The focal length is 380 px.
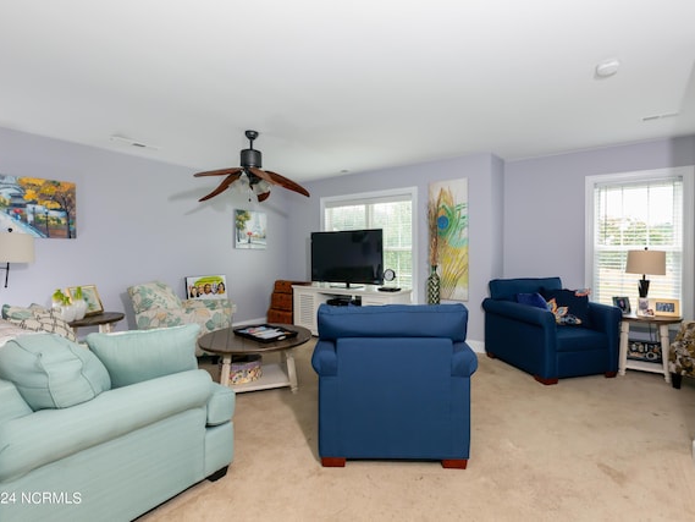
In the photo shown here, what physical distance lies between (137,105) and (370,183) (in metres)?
3.05

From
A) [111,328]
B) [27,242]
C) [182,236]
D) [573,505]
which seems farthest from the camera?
[182,236]

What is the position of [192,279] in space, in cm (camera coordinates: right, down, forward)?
(-204, 24, 507)

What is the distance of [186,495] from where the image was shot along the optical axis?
1.89 metres

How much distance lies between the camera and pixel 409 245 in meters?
5.10

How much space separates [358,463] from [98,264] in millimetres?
3689

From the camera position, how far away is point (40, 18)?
1.97m

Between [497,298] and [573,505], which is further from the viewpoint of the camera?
[497,298]

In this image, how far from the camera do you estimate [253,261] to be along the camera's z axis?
588 cm

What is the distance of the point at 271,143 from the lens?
4.03 m

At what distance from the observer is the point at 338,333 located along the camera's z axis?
2.04 m

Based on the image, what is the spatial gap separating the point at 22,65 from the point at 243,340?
7.70 feet

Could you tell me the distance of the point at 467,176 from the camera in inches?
177

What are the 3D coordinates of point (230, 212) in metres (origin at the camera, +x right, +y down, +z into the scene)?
(-1.70, -0.71, 5.57)

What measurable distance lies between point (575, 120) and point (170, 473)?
3.91 m

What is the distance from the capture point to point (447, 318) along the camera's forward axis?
6.54ft

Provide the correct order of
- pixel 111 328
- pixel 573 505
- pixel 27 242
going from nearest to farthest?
1. pixel 573 505
2. pixel 27 242
3. pixel 111 328

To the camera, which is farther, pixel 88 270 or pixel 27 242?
pixel 88 270

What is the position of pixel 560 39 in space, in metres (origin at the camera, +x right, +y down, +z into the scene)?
(1.18, -1.23, 2.05)

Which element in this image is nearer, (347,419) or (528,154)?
(347,419)

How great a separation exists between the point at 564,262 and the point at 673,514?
10.0 feet

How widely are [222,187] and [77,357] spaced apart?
2042 millimetres

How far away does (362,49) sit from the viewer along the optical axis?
7.16ft
